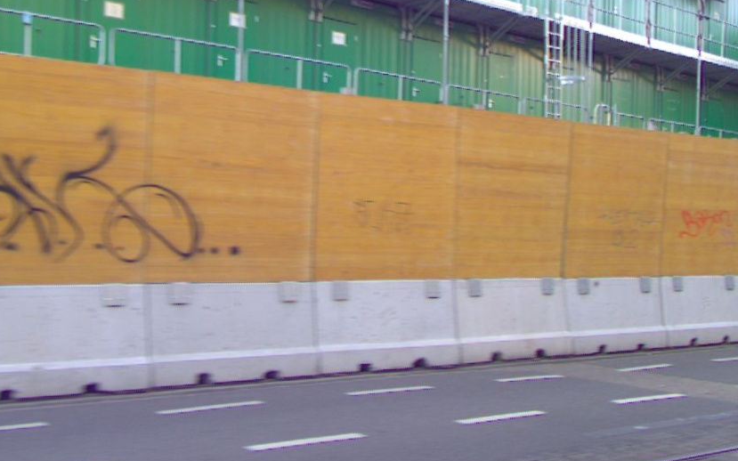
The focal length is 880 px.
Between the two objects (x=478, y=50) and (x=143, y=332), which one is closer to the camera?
(x=143, y=332)

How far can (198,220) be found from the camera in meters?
8.83

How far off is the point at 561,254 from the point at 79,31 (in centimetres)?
804

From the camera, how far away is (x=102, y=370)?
7.99m

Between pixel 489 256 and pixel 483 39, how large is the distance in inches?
396

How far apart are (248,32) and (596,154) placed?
22.1 ft

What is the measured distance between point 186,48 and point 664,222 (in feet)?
26.7

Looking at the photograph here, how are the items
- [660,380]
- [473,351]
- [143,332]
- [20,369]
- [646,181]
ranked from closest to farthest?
[20,369] → [143,332] → [660,380] → [473,351] → [646,181]

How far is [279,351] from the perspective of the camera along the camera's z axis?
30.5 ft

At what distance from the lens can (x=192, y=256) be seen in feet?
28.8

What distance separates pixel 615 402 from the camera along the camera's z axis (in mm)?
8256

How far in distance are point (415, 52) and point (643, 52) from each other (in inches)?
330

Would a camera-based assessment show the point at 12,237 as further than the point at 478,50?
No

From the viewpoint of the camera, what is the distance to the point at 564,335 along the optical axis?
12.0 meters

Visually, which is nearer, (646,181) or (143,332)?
(143,332)

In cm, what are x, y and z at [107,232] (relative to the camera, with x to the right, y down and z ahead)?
(-251, 2, 818)

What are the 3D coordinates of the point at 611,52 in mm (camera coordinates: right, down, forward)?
(6244, -4477, 23916)

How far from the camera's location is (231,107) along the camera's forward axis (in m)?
8.95

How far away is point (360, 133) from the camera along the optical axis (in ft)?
32.9

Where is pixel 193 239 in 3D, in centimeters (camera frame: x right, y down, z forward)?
(-180, 9, 882)

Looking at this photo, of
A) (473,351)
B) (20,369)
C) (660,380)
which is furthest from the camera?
(473,351)

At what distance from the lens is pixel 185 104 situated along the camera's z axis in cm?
864

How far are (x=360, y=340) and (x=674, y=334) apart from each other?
5.73 metres
